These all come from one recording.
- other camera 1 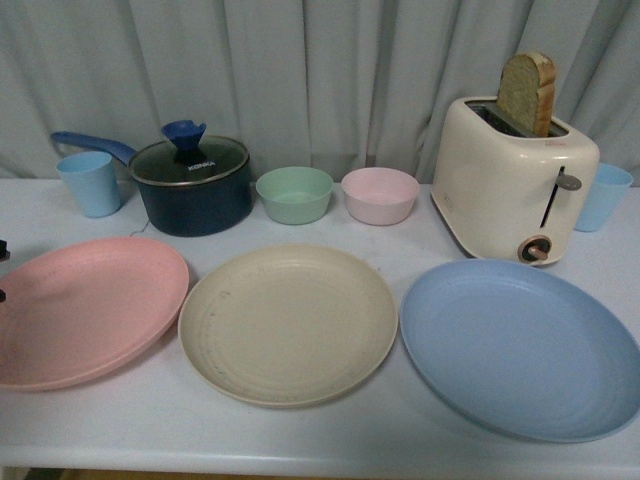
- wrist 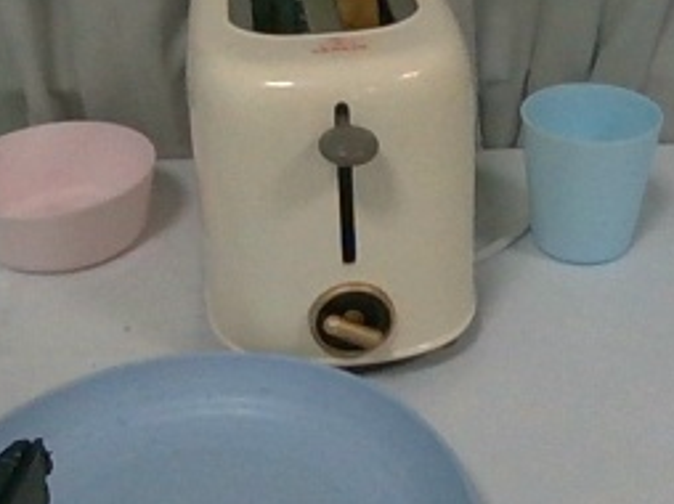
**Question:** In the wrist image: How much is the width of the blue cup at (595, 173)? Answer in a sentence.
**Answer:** Measured across, the blue cup at (595, 173) comes to 3 in.

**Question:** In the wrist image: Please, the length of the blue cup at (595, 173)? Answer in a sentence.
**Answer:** The true length of the blue cup at (595, 173), not its pixel size, is 4 in.

